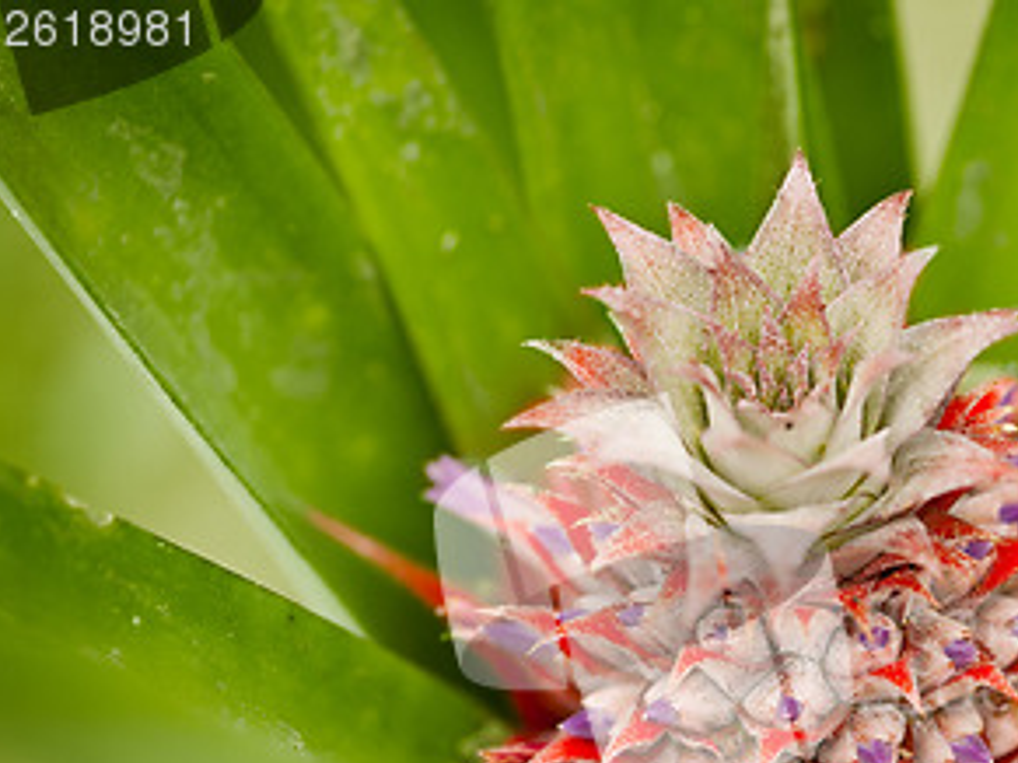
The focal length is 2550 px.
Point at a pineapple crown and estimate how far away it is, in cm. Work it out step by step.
Location: (778, 369)
Endpoints: (536, 344), (953, 386)
Size in pixels = √((953 - 536)² + (386 - 344)²) = 419 px
Physical size ≈ 4.3 cm
Distance = focal length × physical size / size in pixels = 2550 × 4.3 / 419 = 26.2 cm
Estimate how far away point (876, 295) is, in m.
0.264
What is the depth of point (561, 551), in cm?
28.6
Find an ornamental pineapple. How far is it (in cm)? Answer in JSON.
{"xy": [816, 603], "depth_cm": 26.3}
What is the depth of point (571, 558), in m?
0.285
